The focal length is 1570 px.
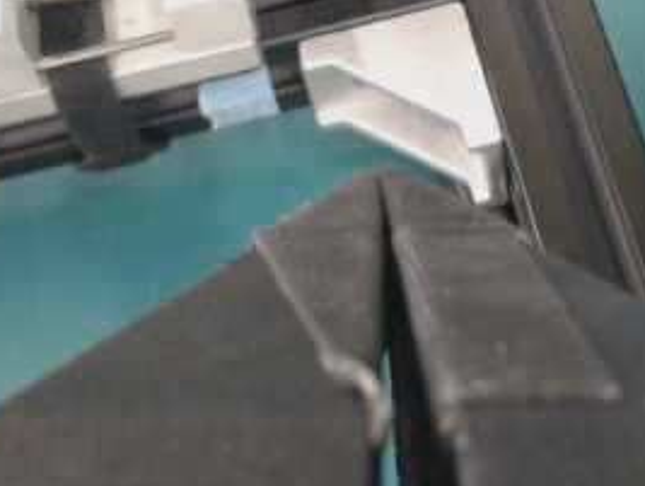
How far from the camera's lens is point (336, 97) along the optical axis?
26.5cm

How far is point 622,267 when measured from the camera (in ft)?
0.739

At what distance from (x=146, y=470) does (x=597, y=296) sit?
0.039m

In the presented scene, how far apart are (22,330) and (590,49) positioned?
4.29 inches

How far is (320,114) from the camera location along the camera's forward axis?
0.882 ft

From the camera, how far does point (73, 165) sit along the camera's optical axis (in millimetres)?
291

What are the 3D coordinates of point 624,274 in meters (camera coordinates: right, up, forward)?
(0.043, -0.004, 0.224)

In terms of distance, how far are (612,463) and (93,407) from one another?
28 millimetres

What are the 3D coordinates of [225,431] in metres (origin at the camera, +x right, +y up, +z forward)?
(-0.005, -0.010, 0.083)

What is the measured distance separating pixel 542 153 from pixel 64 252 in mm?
93

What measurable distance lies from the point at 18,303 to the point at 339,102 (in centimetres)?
6.7

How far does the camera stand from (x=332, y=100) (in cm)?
26.6

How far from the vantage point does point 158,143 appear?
10.66 inches

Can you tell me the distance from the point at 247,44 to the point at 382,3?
2.6 cm

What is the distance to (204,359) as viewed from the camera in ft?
0.305

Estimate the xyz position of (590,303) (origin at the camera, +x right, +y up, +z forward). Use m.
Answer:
(0.018, -0.004, 0.105)

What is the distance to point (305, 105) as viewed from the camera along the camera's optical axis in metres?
0.281

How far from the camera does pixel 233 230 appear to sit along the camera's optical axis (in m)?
0.279
